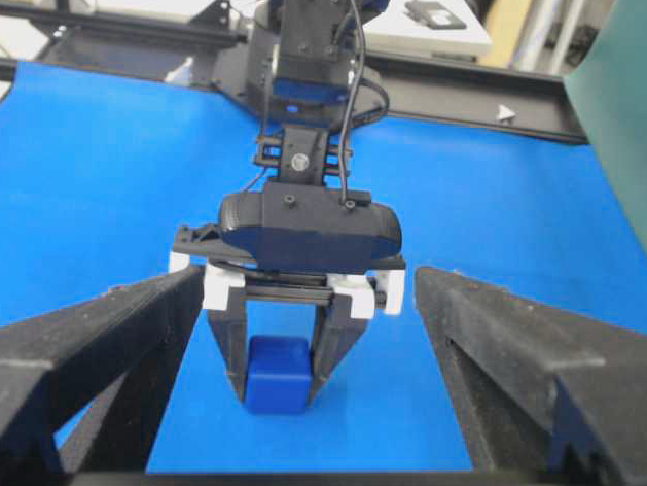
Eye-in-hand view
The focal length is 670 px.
Camera distance of the surface at <500, 335> (cm)? Number only.
11.2

Quick one: the surface at <224, 92> nearer the lens than the blue block @ <278, 375>?
no

Tell me how far into the scene the surface at <429, 109> sits, measured from the camera. Report lengths in cm. Number only.
83.6

